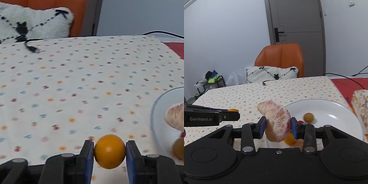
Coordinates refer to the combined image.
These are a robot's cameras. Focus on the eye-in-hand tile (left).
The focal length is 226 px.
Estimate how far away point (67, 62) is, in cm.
40.1
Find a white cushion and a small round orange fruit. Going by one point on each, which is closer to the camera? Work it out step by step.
White cushion: pixel (8, 27), depth ≈ 68.2 cm
Small round orange fruit: pixel (109, 151), depth ≈ 14.7 cm
Depths: 14.7 < 68.2
Answer: small round orange fruit
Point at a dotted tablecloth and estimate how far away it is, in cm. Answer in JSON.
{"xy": [8, 102], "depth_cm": 29.0}
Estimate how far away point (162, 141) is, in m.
0.244
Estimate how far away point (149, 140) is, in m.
0.285
